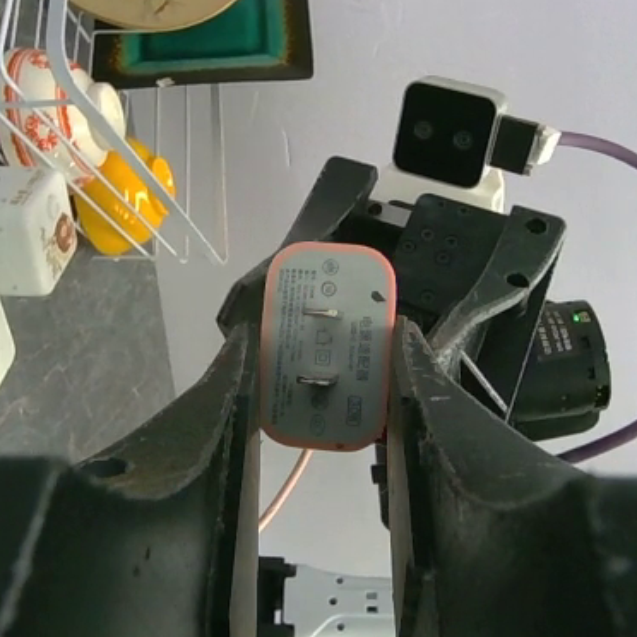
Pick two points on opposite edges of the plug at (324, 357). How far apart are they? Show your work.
True size ≈ 4.1 cm
Edges: (317, 450), (334, 243)
Size in the image = √((334 - 317)² + (450 - 243)²) = 208 px
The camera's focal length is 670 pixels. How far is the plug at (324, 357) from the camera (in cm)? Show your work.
Distance = focal length · true size / size in the image = 670 · 4.1 / 208 = 13.2 cm
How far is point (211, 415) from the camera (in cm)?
9.3
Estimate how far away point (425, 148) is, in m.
0.30
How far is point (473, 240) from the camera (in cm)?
26.5
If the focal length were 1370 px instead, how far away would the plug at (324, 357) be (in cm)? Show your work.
Distance = focal length · true size / size in the image = 1370 · 4.1 / 208 = 27.0 cm
